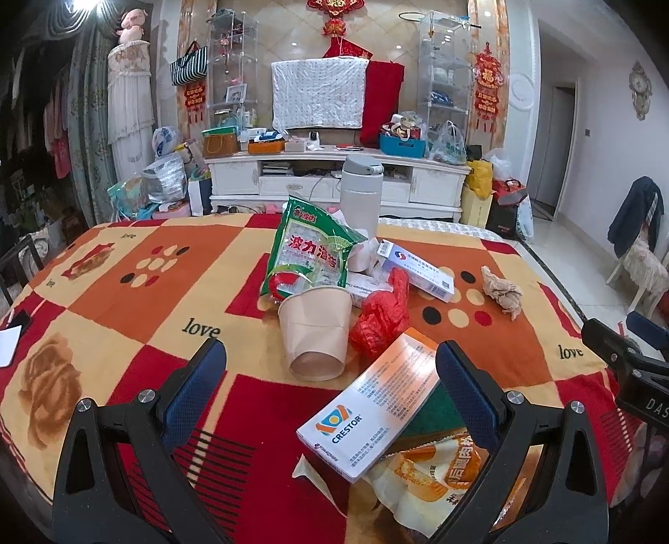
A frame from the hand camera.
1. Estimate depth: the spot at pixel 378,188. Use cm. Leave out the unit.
35.5
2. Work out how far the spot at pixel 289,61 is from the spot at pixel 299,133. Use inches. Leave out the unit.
25.3
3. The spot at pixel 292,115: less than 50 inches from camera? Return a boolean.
false
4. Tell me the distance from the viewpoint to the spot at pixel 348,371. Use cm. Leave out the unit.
25.3
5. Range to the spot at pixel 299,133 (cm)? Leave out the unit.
181.1
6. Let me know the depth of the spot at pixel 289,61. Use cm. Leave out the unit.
148.9
